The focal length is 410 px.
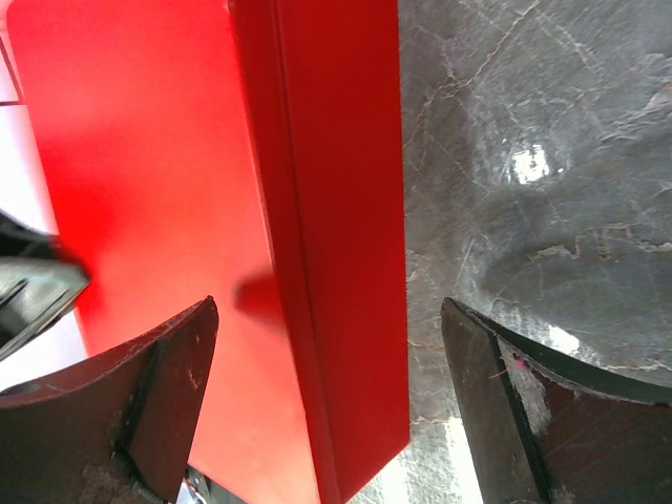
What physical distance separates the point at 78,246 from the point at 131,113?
0.372ft

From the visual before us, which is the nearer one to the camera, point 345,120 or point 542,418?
point 542,418

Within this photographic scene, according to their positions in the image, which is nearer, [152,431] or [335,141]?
[152,431]

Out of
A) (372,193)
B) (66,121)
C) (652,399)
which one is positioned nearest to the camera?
(652,399)

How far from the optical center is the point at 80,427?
0.226ft

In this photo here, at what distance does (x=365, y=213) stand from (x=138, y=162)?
0.306 ft

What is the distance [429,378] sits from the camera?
192mm

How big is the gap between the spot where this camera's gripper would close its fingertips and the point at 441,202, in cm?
6.1

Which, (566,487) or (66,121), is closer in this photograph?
(566,487)

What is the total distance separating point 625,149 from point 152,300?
0.631 ft

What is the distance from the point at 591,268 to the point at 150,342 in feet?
0.424

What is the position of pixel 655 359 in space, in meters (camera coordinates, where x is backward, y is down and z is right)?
(-0.121, 0.032, 0.096)

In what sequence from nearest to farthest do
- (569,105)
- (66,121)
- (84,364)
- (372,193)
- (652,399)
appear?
(652,399), (84,364), (569,105), (372,193), (66,121)

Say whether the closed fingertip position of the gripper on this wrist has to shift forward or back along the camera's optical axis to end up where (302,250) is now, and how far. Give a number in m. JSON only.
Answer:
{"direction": "back", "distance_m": 0.020}

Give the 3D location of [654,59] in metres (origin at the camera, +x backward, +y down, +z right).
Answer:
(-0.102, -0.049, 0.081)

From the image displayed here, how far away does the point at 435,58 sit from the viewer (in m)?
0.145

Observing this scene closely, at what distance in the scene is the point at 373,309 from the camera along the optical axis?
0.158m

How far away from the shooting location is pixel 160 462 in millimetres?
100

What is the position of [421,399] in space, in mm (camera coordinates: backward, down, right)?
(-200, 71, 43)

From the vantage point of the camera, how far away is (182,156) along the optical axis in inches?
5.57

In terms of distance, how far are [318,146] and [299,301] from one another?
1.92 inches

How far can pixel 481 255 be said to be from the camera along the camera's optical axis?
15.4 cm

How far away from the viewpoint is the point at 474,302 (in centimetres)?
16.2

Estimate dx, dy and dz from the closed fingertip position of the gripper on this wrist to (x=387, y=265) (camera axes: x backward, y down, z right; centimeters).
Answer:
(-1.3, -1.6, 2.3)

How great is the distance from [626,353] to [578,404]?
7.7 centimetres

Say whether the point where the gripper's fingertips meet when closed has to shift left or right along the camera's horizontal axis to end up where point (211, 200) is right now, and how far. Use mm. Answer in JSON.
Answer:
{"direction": "left", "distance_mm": 39}

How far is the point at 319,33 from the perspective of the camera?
0.120 meters
